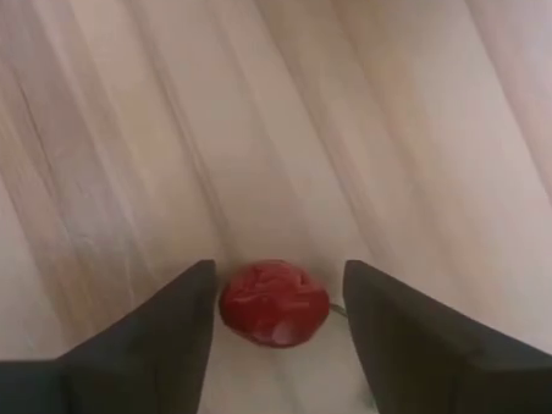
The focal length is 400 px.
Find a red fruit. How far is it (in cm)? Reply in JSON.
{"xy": [272, 298], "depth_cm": 9.3}
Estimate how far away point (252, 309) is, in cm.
9.3
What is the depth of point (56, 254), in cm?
10.1
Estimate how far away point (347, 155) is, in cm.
10.8
